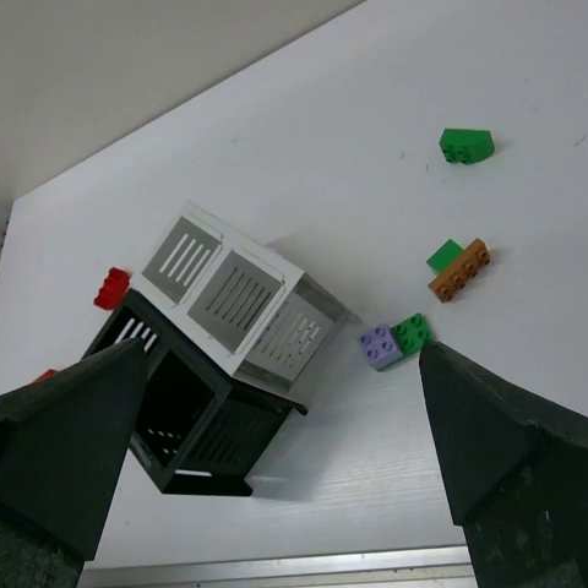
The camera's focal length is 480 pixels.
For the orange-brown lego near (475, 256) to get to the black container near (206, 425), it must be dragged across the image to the left.
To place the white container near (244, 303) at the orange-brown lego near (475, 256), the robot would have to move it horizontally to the right in the image.
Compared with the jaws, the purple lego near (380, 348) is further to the right in the image.
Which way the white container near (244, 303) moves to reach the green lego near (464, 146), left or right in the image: right.
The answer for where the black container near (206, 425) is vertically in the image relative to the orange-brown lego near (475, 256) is down.
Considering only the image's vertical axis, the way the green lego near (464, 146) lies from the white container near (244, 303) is up.
